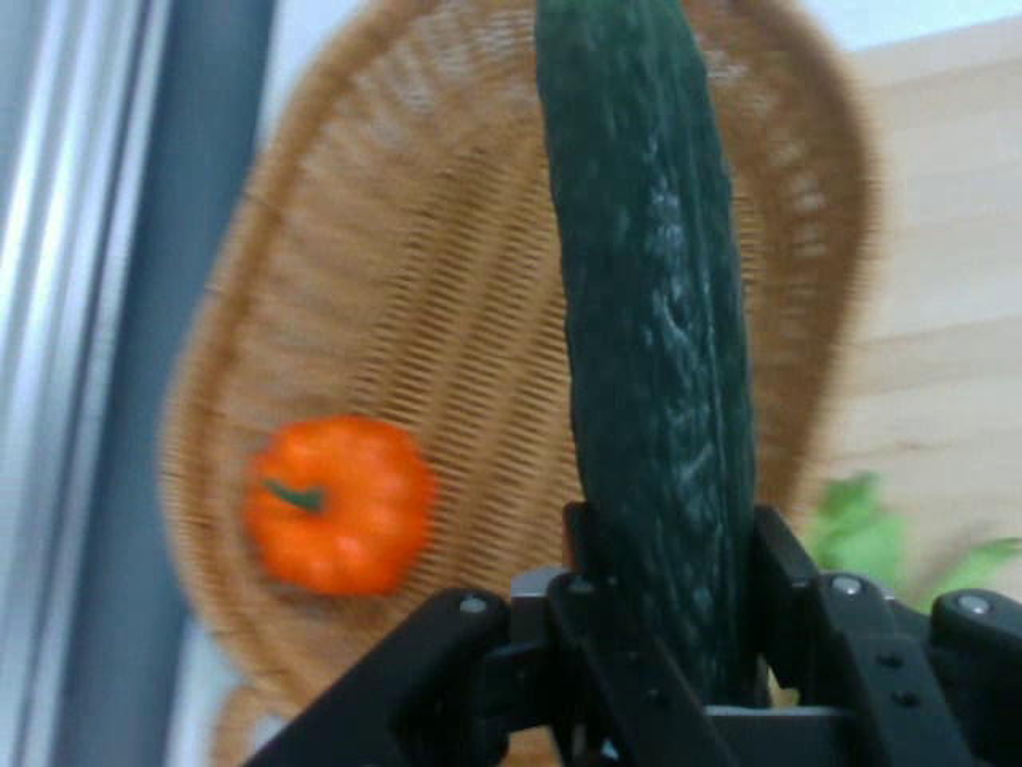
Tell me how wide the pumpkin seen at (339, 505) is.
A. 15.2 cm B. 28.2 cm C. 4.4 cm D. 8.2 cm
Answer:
D
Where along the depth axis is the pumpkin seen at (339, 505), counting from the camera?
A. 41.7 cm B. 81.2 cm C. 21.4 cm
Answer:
A
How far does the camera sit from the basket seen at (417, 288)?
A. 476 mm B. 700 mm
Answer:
A
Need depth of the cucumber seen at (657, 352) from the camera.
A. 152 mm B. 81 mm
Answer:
A
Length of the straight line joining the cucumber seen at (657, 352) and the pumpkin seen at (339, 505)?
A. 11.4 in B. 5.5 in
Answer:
A
